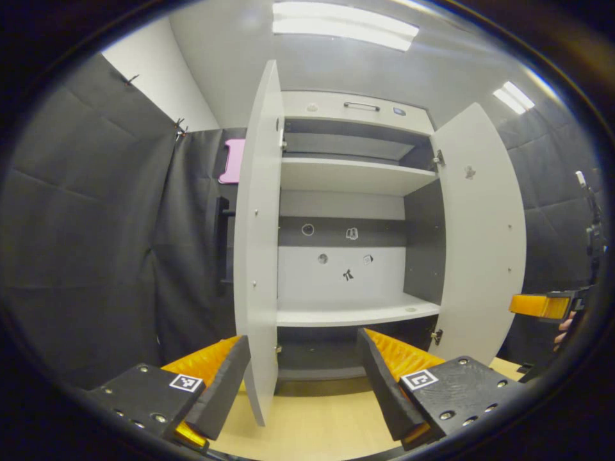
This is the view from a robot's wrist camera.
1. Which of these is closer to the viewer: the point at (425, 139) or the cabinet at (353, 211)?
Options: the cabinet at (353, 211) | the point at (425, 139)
the point at (425, 139)
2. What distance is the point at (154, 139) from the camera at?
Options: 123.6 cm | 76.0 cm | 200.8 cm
76.0 cm
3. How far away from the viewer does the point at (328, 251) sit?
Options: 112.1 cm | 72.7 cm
72.7 cm
